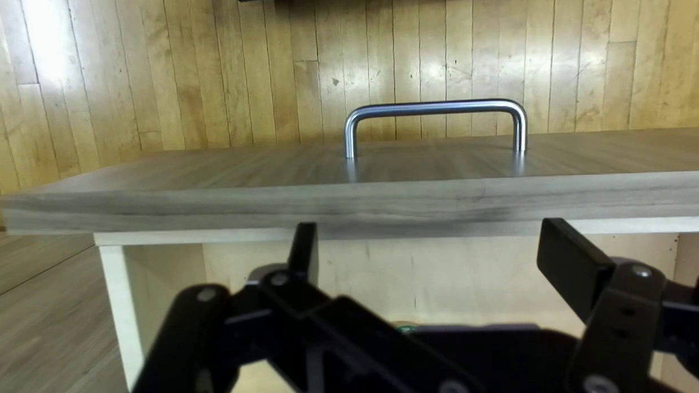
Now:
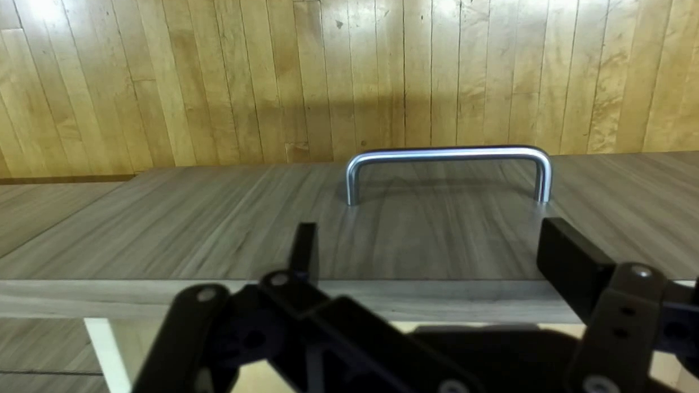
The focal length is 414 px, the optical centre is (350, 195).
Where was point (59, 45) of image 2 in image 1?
[72, 99]
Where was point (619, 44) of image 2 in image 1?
[591, 100]
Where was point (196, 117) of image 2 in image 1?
hidden
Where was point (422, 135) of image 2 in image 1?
hidden
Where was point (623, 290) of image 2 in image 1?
on the gripper
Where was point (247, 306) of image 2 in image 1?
on the gripper
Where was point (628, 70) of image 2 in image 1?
[602, 124]
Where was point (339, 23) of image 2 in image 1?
[336, 81]
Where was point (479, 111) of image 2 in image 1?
hidden
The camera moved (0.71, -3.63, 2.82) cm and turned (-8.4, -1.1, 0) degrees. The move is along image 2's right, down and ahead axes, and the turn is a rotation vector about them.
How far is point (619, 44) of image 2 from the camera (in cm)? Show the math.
In image 1: (591, 100)
Lens distortion: small
Corrected for the turn = (591, 100) rotated by (8.4, 1.1, 0) degrees = (613, 32)
Parallax in y = 32 − 44 = -12 px
Pixels from centre = 32 − 195 = -163 px
Depth = (focal length × move down − pixels from centre × move ahead) ÷ parallax = (414 × (-3.63) − (-163) × 2.82) ÷ (-12) = (-1502.82 − (-459.66)) ÷ (-12) = -1043.16 ÷ (-12) = 86.9 cm
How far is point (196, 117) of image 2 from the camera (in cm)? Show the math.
In image 1: hidden, so can't triangulate
Estimated depth ≈ 97.9 cm
